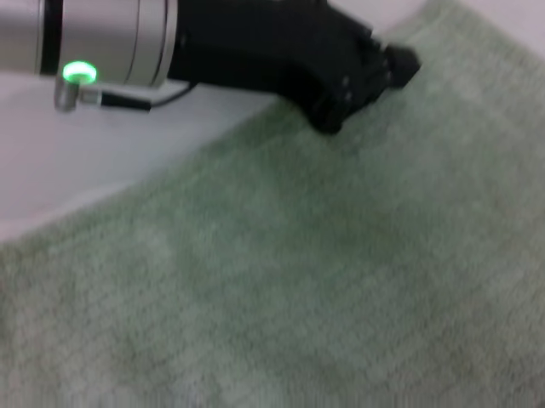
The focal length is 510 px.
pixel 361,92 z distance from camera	0.258 m
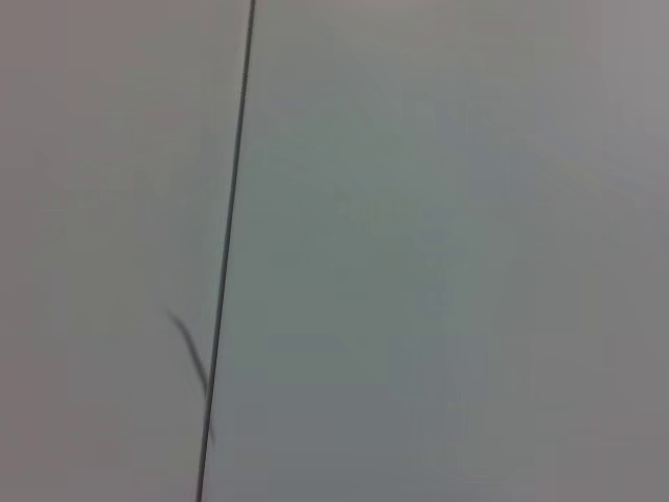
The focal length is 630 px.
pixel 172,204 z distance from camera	0.382 m
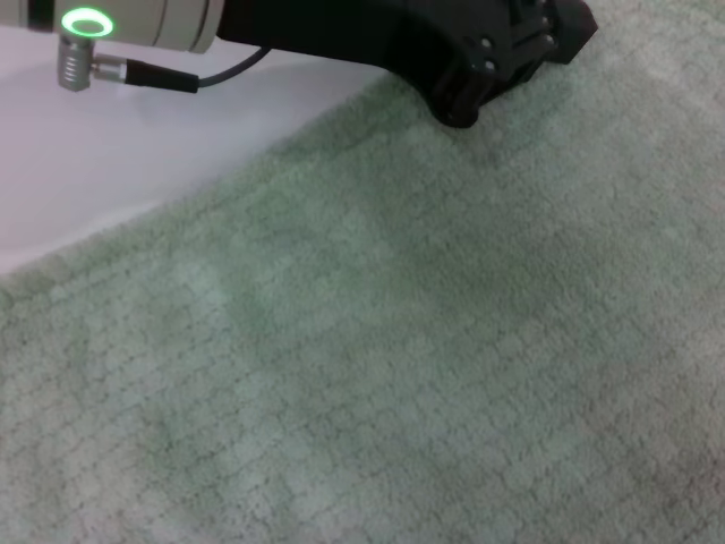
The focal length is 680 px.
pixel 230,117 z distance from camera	0.278 m
